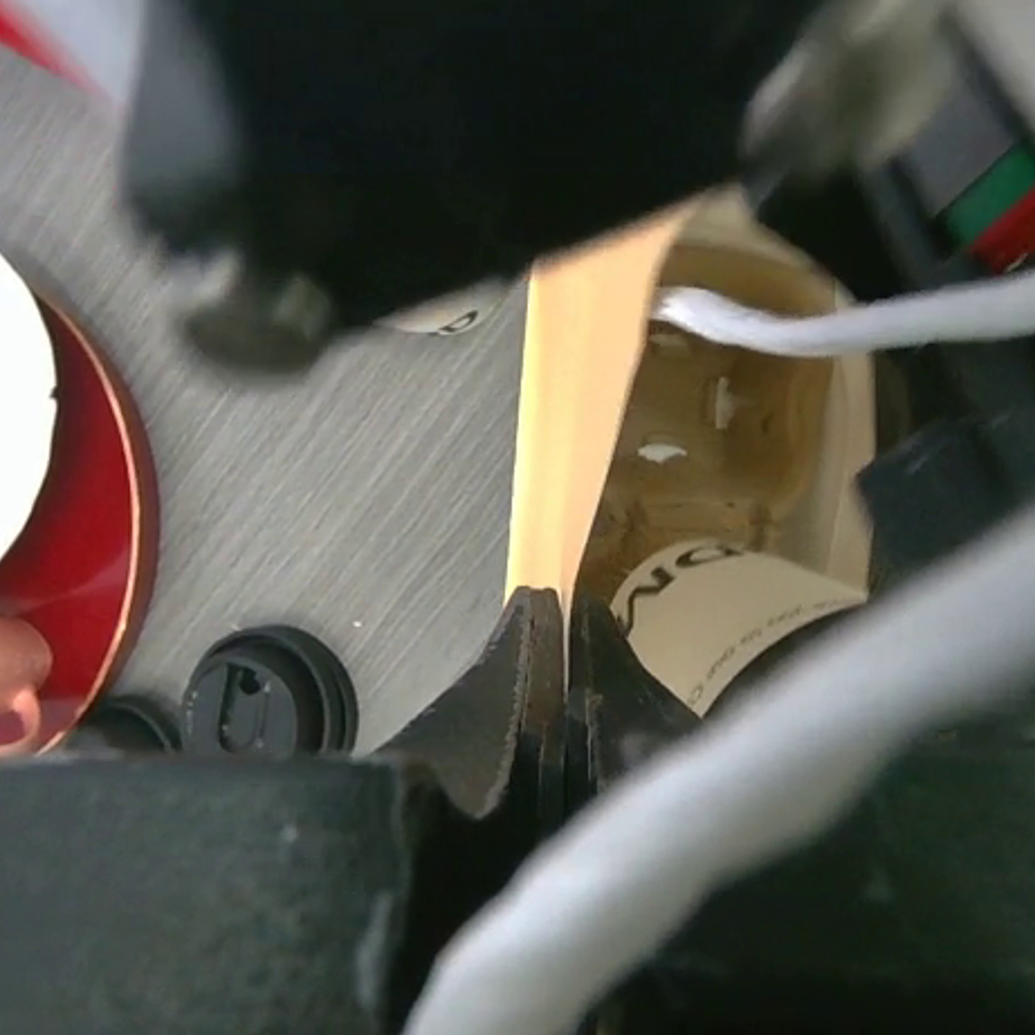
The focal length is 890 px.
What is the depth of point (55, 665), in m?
0.480
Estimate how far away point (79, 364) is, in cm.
46.4
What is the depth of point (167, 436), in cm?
46.8
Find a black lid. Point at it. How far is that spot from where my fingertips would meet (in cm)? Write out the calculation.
Where the fingertips would meet: pixel (561, 609), depth ≈ 14.9 cm
Black lid: pixel (272, 692), depth ≈ 41.5 cm
Forward = object depth - fingertip depth = 41.5 - 14.9 = 26.6 cm
Right of the fingertips ≈ -14.2 cm
Down from the fingertips ≈ 7.2 cm
Total distance = sqrt(forward^2 + right^2 + down^2) = sqrt(26.6^2 + (-14.2)^2 + 7.2^2) = 31.0 cm
